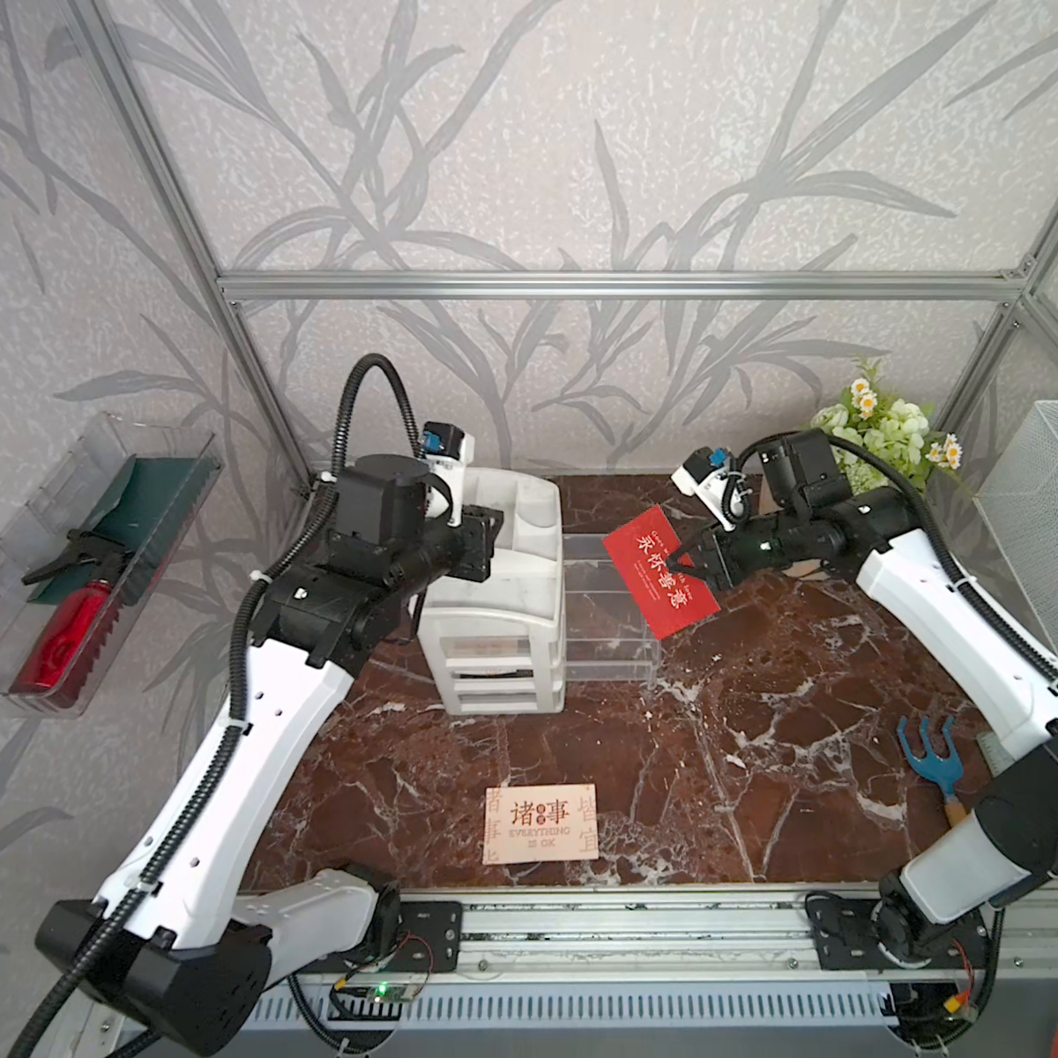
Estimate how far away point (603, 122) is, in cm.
82.2
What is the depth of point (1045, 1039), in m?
0.69
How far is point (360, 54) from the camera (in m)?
0.76
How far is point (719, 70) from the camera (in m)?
0.78
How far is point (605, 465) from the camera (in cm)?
127.2
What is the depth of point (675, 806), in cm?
85.0
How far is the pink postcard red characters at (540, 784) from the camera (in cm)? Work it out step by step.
Edge pixels: (485, 786), (595, 783)
Physical size ~ 14.5 cm
Size in pixels = sqrt((595 - 485)**2 + (786 - 783)**2) = 110 px
Focal length ~ 650 px
Distance from the camera = focal length * physical size / size in pixels = 650 * 14.5 / 110 = 85.7 cm
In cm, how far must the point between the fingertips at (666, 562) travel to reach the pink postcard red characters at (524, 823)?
38.8
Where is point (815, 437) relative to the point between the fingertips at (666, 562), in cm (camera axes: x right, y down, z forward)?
12.2, -12.7, -15.7
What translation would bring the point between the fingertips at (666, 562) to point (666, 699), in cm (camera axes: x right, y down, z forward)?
2.2, 20.9, 17.7
